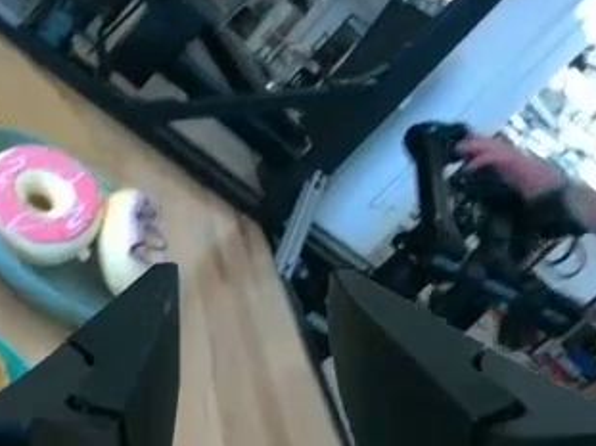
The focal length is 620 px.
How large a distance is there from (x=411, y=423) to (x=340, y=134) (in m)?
0.728

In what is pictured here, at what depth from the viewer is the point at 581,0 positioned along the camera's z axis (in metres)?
3.539

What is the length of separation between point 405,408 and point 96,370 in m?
0.039

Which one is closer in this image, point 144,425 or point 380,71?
point 144,425

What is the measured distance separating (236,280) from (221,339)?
12.2 cm

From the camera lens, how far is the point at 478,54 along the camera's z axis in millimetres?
3677

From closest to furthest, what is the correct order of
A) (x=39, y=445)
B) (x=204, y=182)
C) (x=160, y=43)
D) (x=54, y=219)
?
(x=39, y=445)
(x=54, y=219)
(x=204, y=182)
(x=160, y=43)

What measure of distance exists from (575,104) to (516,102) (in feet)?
3.307

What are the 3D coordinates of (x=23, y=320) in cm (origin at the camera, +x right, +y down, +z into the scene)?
(-15.7, 5.6, 33.9)

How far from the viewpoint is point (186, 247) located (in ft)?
1.912

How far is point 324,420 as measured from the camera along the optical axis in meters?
0.541

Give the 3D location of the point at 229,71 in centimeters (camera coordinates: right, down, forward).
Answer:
(-12.5, -26.9, 108.4)

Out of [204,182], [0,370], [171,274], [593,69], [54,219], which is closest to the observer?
[171,274]

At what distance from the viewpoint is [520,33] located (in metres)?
3.608

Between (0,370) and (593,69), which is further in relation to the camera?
(593,69)

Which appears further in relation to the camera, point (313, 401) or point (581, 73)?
point (581, 73)

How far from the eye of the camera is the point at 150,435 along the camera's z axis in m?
0.075

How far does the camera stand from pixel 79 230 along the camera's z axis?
37.6 cm

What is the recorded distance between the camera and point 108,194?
1.372 ft

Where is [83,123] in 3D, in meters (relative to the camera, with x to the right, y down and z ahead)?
(-0.221, -0.102, 0.610)

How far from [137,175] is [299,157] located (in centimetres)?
24.7

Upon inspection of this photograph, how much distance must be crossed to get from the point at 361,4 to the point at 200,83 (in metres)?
3.666

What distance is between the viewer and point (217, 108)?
73.5cm
